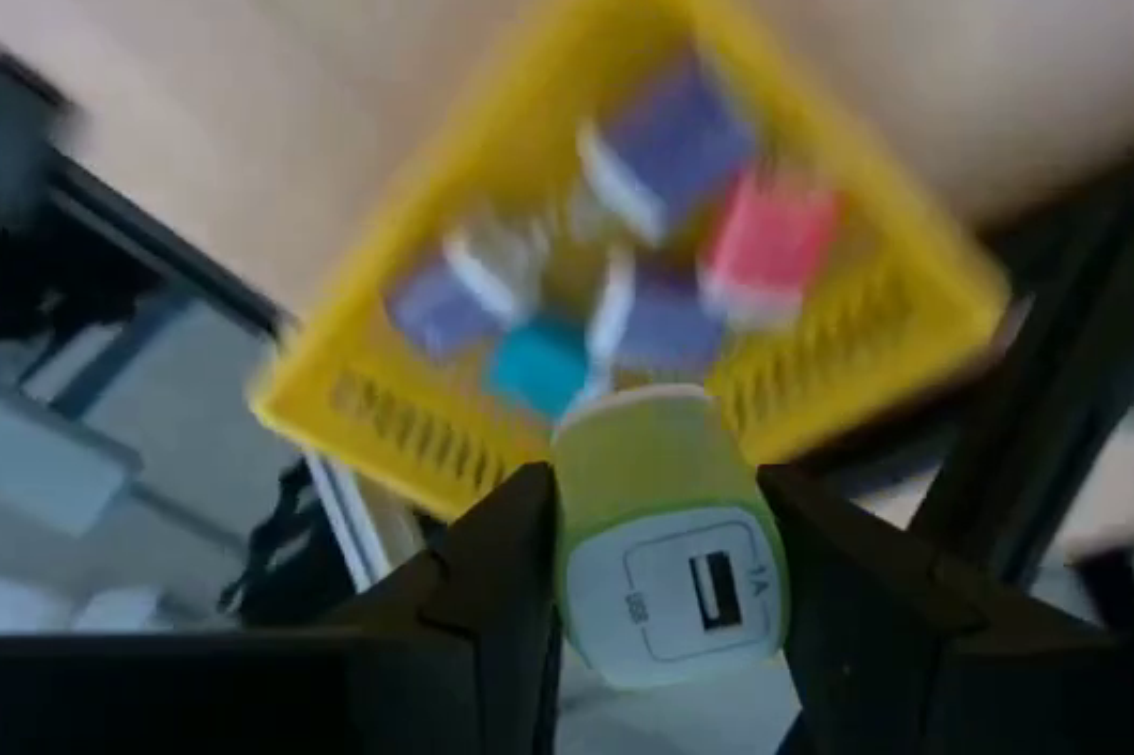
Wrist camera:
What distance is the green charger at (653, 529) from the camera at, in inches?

Along the camera's viewing axis, the green charger at (653, 529) is 3.1 inches out.

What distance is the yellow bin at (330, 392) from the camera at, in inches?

Along the camera's viewing axis, the yellow bin at (330, 392) is 7.5 inches out.

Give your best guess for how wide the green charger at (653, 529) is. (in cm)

Side to side, the width of the green charger at (653, 529) is about 2.6 centimeters.

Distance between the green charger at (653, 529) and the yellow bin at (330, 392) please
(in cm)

From the green charger at (653, 529) to the yellow bin at (330, 392) it is 13.6 centimeters.

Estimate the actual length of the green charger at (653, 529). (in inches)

The longest side of the green charger at (653, 529) is approximately 1.6 inches.

